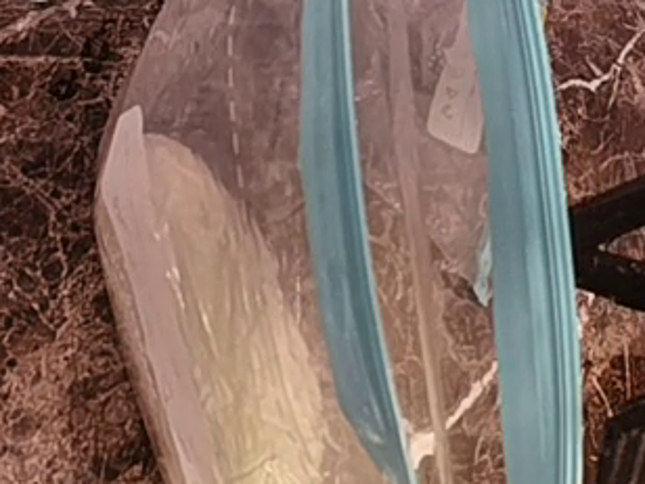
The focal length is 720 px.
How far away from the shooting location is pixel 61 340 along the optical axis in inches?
8.75

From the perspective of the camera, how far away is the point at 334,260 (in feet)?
0.28

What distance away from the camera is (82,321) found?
22.8cm

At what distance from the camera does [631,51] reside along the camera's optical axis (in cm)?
48.9

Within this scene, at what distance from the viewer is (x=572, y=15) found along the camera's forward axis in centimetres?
44.7

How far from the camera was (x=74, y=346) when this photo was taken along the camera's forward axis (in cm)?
22.4

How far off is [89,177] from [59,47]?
0.157 ft

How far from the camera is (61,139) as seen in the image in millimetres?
233

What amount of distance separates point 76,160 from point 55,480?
0.346 feet

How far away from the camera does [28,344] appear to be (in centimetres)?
21.5

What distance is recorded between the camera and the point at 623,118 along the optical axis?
1.500ft

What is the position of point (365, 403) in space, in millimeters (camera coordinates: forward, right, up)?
(88, 5, -20)

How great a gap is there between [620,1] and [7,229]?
0.47 m

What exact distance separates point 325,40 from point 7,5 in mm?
190

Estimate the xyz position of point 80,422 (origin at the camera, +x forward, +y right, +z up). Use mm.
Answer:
(220, -79, -59)

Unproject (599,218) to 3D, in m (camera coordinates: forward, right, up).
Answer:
(0.156, 0.063, 0.005)
